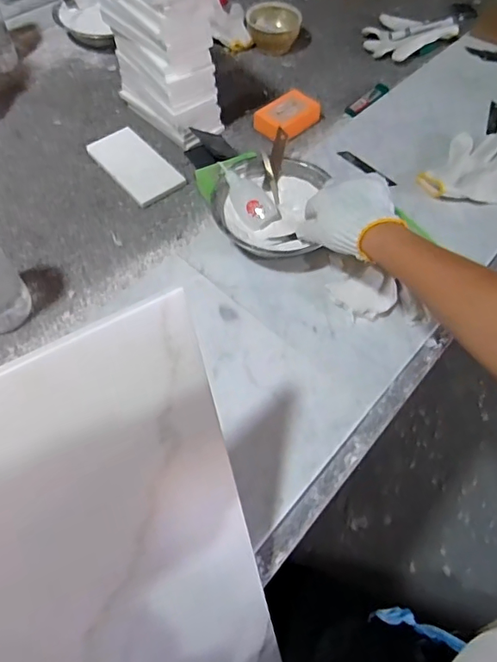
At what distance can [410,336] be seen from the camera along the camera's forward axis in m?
0.593

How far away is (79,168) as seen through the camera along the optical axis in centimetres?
72.8

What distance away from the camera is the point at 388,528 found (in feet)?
4.258

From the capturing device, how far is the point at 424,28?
0.911 metres

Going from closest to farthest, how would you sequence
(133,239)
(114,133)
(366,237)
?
(366,237)
(133,239)
(114,133)

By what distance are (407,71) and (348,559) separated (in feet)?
3.513

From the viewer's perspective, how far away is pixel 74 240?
66.9 centimetres

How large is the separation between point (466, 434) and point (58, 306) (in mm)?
1142

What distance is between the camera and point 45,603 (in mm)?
344

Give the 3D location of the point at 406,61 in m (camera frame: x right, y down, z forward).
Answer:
(0.292, -0.502, 0.872)

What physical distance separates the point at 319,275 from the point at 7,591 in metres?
0.431

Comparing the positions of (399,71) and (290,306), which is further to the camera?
(399,71)

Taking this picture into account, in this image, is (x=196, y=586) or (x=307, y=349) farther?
(x=307, y=349)

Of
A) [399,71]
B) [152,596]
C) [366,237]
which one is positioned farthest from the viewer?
[399,71]

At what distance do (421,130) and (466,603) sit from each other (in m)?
1.047

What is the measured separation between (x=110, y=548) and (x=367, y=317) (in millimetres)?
367

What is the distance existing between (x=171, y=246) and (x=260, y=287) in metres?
0.133

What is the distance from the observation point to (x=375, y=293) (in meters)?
0.588

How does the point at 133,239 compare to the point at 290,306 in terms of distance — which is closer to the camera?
the point at 290,306

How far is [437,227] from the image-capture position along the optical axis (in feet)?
2.257

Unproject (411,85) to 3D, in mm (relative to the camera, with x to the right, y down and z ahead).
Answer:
(288, -436, 835)

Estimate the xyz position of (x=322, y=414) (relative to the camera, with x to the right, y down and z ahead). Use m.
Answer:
(0.079, 0.083, 0.544)

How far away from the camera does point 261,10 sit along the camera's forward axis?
87.8 centimetres
